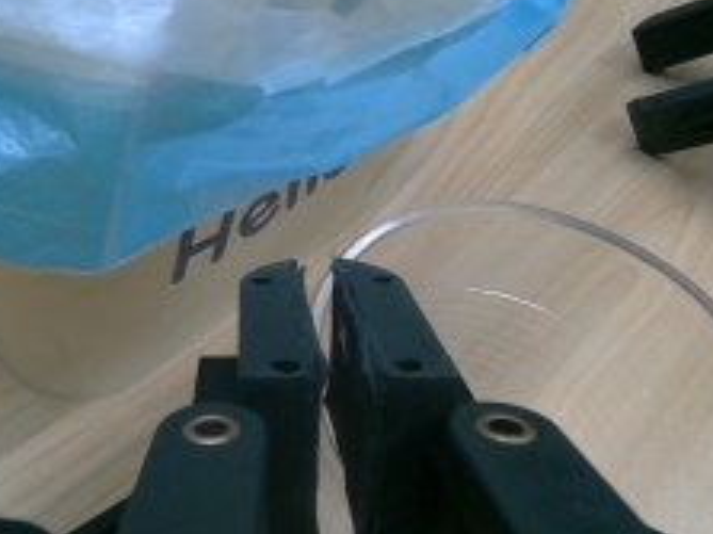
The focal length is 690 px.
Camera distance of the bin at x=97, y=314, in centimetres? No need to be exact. about 15 cm
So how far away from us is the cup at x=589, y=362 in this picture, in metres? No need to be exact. about 0.23 m
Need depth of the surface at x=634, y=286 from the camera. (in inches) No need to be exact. about 10 in
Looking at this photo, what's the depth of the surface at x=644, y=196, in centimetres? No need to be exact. about 29 cm
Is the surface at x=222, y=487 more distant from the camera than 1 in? yes
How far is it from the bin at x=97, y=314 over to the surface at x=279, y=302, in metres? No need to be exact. about 0.08 m
